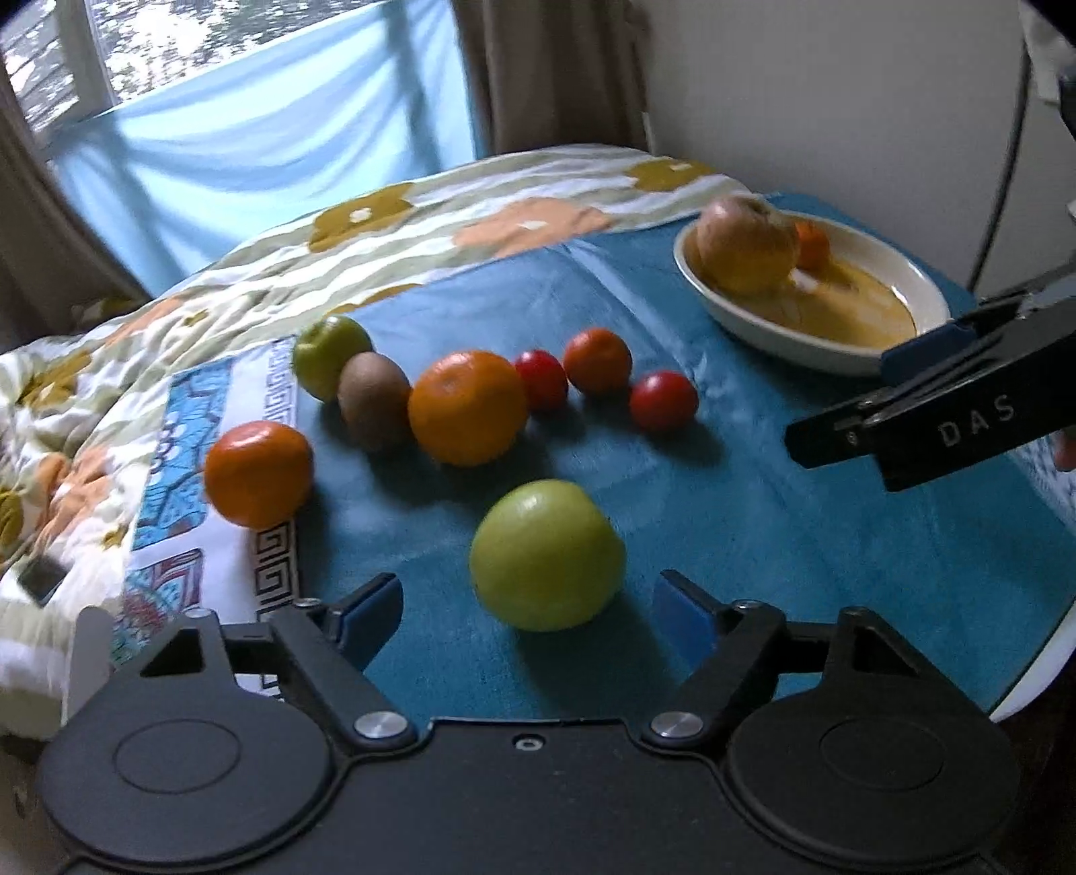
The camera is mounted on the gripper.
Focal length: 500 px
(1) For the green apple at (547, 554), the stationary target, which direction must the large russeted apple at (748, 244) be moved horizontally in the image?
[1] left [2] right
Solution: 1
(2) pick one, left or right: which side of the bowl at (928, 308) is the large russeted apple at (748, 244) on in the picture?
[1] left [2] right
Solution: 1
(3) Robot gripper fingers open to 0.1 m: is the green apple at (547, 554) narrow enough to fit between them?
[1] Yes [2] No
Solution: 1
